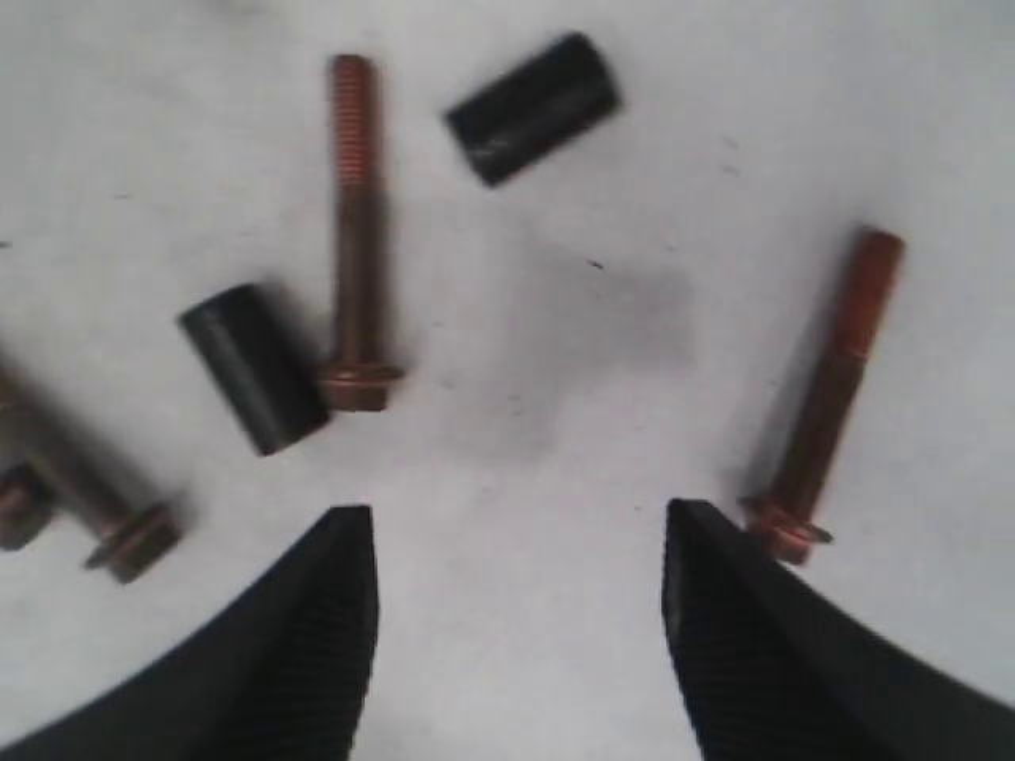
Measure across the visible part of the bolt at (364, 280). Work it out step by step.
True size ≈ 7.5 cm
Endpoints: (359, 412), (373, 63)
Apparent size = √((373 − 359)² + (412 − 63)²) = 349 px
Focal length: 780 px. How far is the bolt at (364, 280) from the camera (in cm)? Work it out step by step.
Distance = focal length × true size / apparent size = 780 × 7.5 / 349 = 16.8 cm
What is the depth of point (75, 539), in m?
0.18
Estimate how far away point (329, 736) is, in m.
0.09
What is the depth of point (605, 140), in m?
0.18
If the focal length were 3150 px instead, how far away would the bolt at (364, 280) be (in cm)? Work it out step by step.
Distance = focal length × true size / apparent size = 3150 × 7.5 / 349 = 67.7 cm
